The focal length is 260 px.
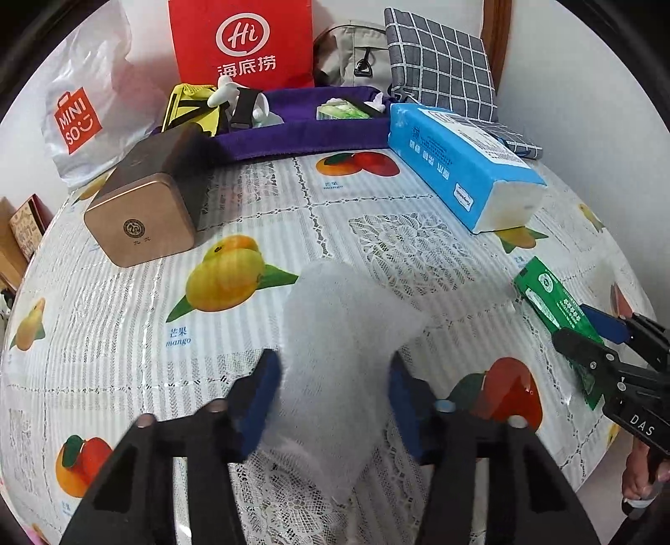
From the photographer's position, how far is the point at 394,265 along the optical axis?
0.160 metres

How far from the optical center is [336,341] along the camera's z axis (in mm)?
131

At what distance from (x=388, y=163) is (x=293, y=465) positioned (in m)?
0.265

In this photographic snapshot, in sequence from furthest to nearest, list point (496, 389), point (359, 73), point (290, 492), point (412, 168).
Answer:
point (359, 73), point (412, 168), point (496, 389), point (290, 492)

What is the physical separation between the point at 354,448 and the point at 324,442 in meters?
0.014

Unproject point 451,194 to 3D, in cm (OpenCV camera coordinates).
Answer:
(10.0, -8.0, 18.6)

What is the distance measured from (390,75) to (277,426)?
516 millimetres

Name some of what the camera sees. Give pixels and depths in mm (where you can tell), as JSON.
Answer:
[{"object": "grey checked cloth bag", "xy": [440, 62]}, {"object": "gold tin", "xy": [143, 217], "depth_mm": 133}, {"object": "purple fabric tray", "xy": [301, 134], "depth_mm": 225}, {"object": "red paper bag", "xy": [243, 42]}, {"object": "fruit-print tablecloth", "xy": [125, 335], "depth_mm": 126}, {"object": "white plastic bag", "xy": [83, 109]}]

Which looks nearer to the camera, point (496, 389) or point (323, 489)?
point (323, 489)

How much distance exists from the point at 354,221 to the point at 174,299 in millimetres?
136

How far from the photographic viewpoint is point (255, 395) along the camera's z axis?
8.0cm

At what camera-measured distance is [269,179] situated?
21.7 cm

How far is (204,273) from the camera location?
0.156m

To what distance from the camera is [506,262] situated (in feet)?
0.540

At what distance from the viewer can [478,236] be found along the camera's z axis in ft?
0.593

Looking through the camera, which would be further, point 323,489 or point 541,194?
point 541,194

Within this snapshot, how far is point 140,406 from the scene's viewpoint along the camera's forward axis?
0.103 meters

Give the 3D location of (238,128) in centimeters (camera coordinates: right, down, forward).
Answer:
(-10.3, -18.0, 23.0)
